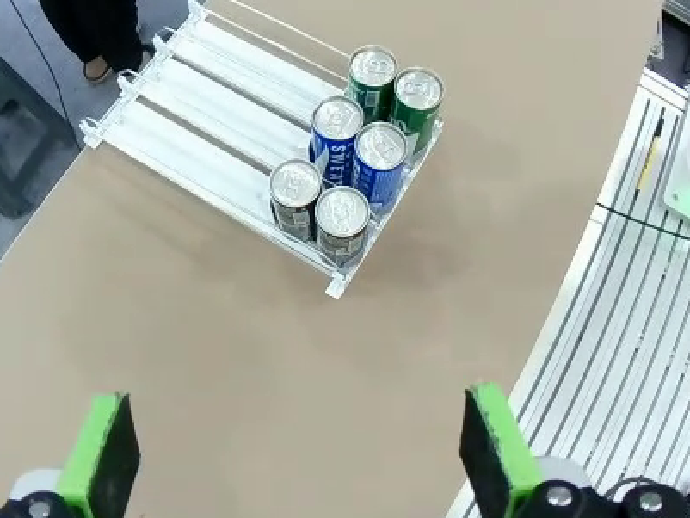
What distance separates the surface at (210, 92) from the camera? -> 75.4 cm
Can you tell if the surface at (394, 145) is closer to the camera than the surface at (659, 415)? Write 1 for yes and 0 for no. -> 1
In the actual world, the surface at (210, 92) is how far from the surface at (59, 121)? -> 110.4 cm
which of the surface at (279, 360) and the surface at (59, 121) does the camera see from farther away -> the surface at (59, 121)
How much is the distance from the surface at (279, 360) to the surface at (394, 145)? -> 26.3 cm
